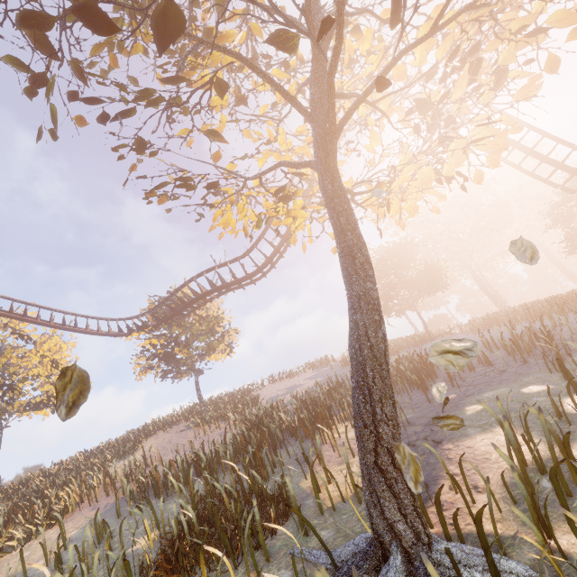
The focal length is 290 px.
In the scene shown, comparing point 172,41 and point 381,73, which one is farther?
point 381,73

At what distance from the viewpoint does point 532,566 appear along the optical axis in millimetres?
3008

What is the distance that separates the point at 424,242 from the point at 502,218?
33.6ft

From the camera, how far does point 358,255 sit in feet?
12.9

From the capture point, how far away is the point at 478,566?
10.0 ft

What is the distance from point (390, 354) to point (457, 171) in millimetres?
24158

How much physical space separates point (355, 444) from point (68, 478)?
18.8 m

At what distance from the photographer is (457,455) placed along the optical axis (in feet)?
18.7

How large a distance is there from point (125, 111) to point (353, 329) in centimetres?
513

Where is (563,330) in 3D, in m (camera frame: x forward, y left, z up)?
(12.00, -11.46, -1.74)

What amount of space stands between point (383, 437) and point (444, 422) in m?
0.87

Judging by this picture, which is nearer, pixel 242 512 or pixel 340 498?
pixel 340 498

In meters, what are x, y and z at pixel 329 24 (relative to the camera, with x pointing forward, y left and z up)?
(2.50, -0.35, 2.28)

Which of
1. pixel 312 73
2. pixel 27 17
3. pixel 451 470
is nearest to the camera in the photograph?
pixel 27 17

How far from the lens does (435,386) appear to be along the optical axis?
409cm

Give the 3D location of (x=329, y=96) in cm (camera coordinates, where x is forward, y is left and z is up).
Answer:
(373, -53, 249)

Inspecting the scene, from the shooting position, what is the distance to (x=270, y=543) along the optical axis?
5105 mm

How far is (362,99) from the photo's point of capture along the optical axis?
14.0 feet

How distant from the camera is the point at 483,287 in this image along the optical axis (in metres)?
38.7

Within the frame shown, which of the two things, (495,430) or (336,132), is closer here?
(336,132)

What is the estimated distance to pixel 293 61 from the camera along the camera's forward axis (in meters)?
8.60

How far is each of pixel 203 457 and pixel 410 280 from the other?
92.4 feet

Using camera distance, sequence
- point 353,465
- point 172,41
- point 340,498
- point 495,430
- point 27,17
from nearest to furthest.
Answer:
point 172,41, point 27,17, point 340,498, point 495,430, point 353,465
